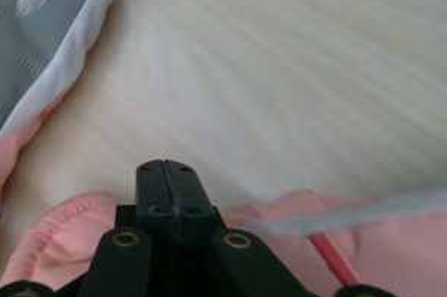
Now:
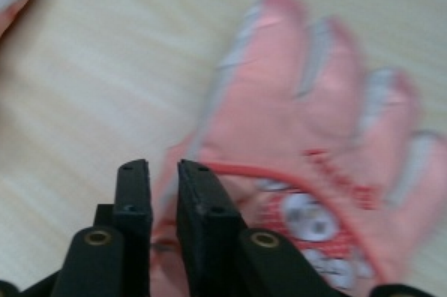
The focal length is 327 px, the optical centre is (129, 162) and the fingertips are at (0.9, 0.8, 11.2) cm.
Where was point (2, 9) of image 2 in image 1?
[31, 117]
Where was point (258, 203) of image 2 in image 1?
out of view
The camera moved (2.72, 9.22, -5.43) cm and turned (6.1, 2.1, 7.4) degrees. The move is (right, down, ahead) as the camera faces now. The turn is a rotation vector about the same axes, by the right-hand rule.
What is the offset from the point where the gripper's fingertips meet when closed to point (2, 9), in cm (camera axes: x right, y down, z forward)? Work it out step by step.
Match in image 1: (31, 117)
Lens distortion: small
Without the rotation = (31, 117) rotated by (-6.1, -2.1, -7.4) degrees = (16, 165)
Shift in y = 165 - 9 = 156 px
Pixels from centre = 165 - 162 = 3 px
Depth = (focal length × move down - pixels from centre × move ahead) / shift = (327 × 9.22 - 3 × (-5.43)) / 156 = (3014.94 - (-16.29)) / 156 = 3031.23 / 156 = 19.4 cm
Right of the camera = (x - centre x) × depth / focal length = (2 - 129) × 19.4 / 327 = -7.5 cm
Down from the camera = (y - centre y) × depth / focal length = (9 - 162) × 19.4 / 327 = -9.1 cm
Offset = (right, down, depth) - fingertips = (-7.5, -9.1, 19.4) - (0.9, 0.8, 11.2) = (-8.4, -9.9, 8.2) cm
Between the fingers? no
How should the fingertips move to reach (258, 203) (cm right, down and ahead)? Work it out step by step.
Match in image 1: out of view, so can't triangulate
Depth by eye ≈ 11.3 cm
Right of the camera = (x - centre x) × depth / focal length = (258 - 129) × 11.3 / 327 = 4.5 cm
Down from the camera = (y - centre y) × depth / focal length = (203 - 162) × 11.3 / 327 = 1.4 cm
Offset = (right, down, depth) - fingertips = (4.5, 1.4, 11.3) - (0.9, 0.8, 11.2) = (3.6, 0.6, 0.1) cm
Between the fingers? maybe
